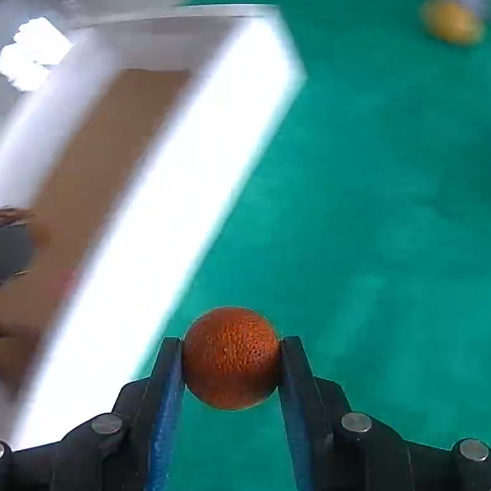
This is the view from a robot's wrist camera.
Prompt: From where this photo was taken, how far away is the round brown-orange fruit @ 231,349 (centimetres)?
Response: ~11.0 centimetres

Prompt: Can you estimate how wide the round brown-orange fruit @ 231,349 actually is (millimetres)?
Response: ~29 millimetres

